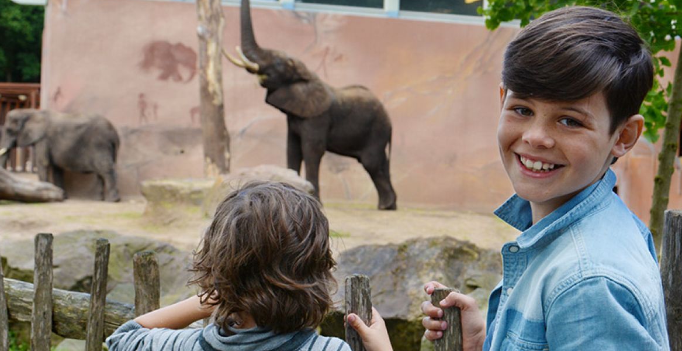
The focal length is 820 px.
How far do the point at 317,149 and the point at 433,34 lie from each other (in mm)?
4271

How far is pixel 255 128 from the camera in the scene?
1230 centimetres

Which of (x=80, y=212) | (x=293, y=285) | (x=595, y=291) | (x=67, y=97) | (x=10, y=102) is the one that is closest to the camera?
(x=595, y=291)

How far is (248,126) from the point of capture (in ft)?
40.3

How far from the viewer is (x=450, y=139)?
12.9m

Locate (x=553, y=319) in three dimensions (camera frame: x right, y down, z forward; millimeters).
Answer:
(302, 204, 1156)

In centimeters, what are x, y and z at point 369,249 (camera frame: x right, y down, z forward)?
(18, 47, 518)

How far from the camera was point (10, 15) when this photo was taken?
23656 millimetres

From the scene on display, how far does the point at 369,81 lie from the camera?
1272 centimetres

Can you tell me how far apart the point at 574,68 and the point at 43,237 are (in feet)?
6.08

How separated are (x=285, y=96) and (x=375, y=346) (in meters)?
7.63

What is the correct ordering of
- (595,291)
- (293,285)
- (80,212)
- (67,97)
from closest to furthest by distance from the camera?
(595,291) < (293,285) < (80,212) < (67,97)

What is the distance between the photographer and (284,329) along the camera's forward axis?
156 cm

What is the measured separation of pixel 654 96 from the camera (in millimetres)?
3925

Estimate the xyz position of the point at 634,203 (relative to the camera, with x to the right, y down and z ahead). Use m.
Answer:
(4.97, 0.47, 13.78)

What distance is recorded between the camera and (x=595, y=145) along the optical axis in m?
1.26

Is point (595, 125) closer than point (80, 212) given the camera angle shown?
Yes

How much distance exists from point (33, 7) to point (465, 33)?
1652 centimetres

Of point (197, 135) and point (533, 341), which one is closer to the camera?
point (533, 341)

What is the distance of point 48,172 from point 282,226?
33.8 ft

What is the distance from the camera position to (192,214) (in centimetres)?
772

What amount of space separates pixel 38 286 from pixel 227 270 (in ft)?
4.18

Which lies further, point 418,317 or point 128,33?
point 128,33
